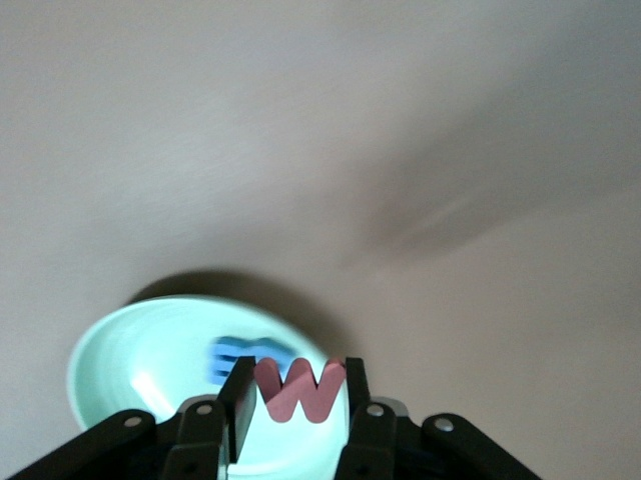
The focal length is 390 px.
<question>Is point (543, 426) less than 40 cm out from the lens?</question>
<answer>Yes</answer>
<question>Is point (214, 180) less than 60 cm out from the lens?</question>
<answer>Yes</answer>
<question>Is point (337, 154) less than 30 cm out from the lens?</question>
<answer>Yes</answer>
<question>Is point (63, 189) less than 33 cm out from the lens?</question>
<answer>Yes</answer>
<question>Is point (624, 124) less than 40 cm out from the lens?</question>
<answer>Yes</answer>
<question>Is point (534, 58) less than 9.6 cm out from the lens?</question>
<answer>No</answer>
